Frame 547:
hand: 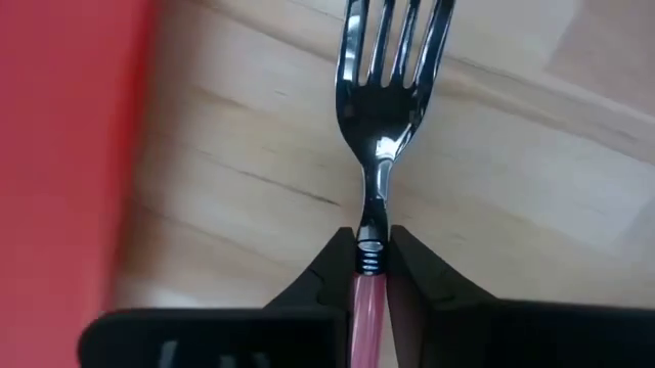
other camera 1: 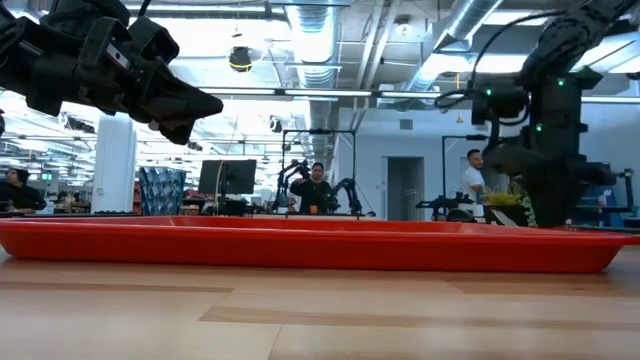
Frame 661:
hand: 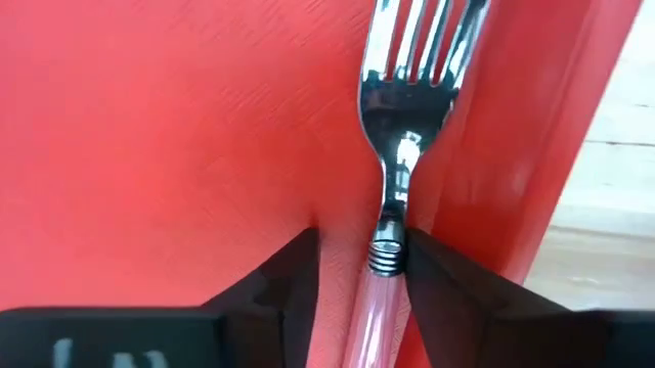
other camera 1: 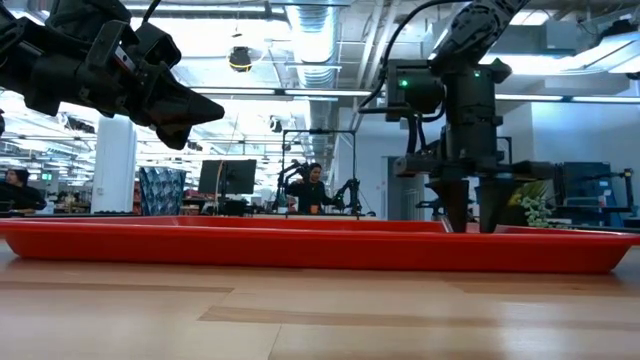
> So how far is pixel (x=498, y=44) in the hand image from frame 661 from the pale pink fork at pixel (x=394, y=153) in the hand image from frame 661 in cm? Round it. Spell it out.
four centimetres
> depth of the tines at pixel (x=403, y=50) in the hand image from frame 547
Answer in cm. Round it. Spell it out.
nine centimetres
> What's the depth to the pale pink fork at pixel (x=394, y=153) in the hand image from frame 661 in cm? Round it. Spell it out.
nine centimetres
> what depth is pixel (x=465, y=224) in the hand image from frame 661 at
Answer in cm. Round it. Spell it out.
nine centimetres
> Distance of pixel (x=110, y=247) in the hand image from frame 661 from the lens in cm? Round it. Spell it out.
eleven centimetres
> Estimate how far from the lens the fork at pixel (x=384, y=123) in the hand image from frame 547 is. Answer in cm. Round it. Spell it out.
ten centimetres
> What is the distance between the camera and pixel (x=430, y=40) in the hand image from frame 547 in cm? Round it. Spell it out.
ten centimetres
